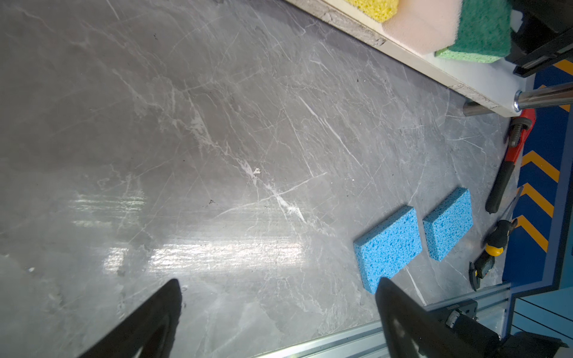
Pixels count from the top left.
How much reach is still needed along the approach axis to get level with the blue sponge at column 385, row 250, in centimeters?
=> 14.7 centimeters
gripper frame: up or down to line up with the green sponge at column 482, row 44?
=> up
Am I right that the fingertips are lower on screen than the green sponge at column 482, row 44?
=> yes
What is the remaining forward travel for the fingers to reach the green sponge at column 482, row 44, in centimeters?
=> 18.1 centimeters
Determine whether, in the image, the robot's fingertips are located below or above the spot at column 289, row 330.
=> above
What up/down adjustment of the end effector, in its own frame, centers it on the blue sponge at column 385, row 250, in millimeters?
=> down: 129 millimeters
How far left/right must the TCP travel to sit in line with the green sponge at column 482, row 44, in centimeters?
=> right: 21.1 centimeters
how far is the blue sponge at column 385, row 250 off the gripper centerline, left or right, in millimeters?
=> right: 149 millimeters
